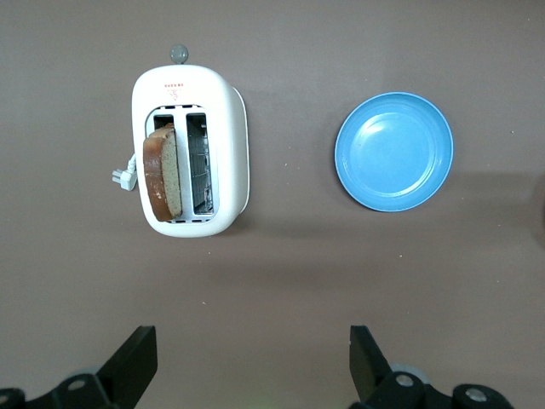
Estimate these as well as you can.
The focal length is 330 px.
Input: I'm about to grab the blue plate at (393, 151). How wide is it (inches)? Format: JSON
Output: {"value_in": 7.8}
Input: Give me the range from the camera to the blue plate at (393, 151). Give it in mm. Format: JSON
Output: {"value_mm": 565}
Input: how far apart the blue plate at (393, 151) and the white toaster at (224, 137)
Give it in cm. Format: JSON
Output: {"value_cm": 30.6}
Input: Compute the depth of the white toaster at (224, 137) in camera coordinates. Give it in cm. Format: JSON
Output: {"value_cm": 41.8}
